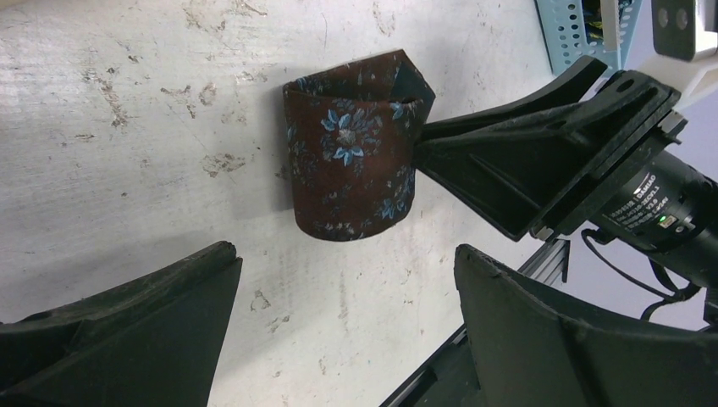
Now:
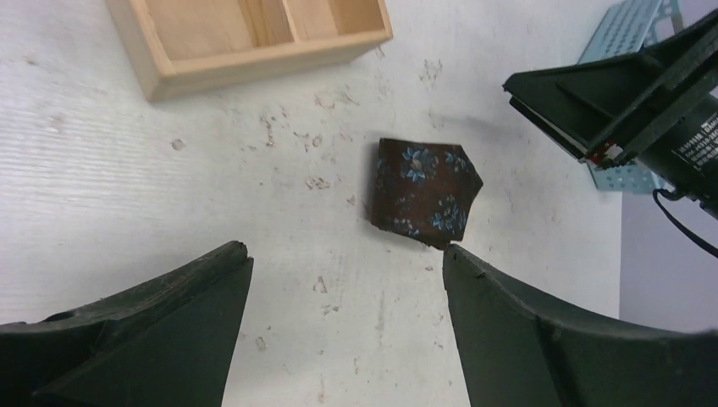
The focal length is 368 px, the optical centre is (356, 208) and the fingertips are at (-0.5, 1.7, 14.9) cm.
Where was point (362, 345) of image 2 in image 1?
[326, 342]
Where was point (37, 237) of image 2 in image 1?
out of view
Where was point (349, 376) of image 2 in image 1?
[317, 379]
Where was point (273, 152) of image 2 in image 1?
[131, 133]
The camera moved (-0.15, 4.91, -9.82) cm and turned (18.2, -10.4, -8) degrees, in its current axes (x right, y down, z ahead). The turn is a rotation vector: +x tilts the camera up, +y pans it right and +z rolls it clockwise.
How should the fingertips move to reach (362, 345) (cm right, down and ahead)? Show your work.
Same point in image 1: (326, 342)
Lens distortion: small
Corrected for the turn = (326, 342) rotated by (-18.2, 10.4, 8) degrees = (363, 495)
Disparity in y = 495 − 345 = 150 px
Pixels from centre = 495 − 208 = 287 px
Depth = (focal length × move down − pixels from centre × move ahead) ÷ disparity = (368 × 4.91 − 287 × (-9.82)) ÷ 150 = (1806.88 − (-2818.34)) ÷ 150 = 4625.22 ÷ 150 = 30.8 cm
Right of the camera = (x − centre x) × depth ÷ focal length = (362 − 356) × 30.8 ÷ 368 = 0.5 cm
Down from the camera = (y − centre y) × depth ÷ focal length = (345 − 208) × 30.8 ÷ 368 = 11.5 cm
From the fingertips = (right, down, depth) − fingertips = (0.5, 11.5, 30.8) − (-0.5, 1.7, 14.9) = (1.0, 9.8, 15.9) cm
Would closing now pinch that exact spot? no
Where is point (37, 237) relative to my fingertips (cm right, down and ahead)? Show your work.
Same point in image 1: out of view, so can't triangulate
Depth by eye ≈ 18.6 cm
Right of the camera ≈ -16.4 cm
Down from the camera ≈ 1.5 cm
From the fingertips = (right, down, depth) − fingertips = (-16.4, 1.5, 18.6) − (-0.5, 1.7, 14.9) = (-15.9, -0.2, 3.7) cm
Would closing now pinch that exact spot? no
